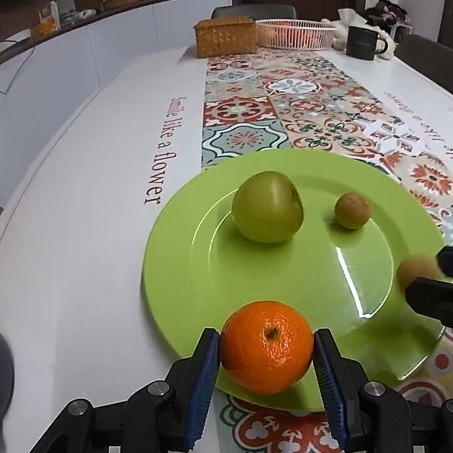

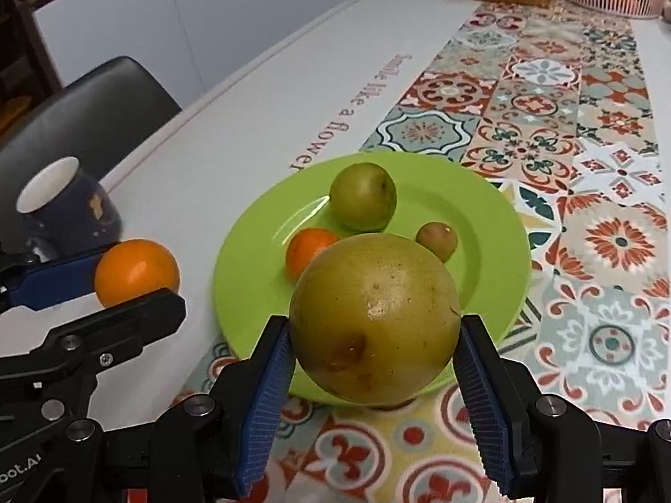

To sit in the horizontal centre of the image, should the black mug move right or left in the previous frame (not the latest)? left
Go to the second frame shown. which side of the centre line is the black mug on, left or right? left
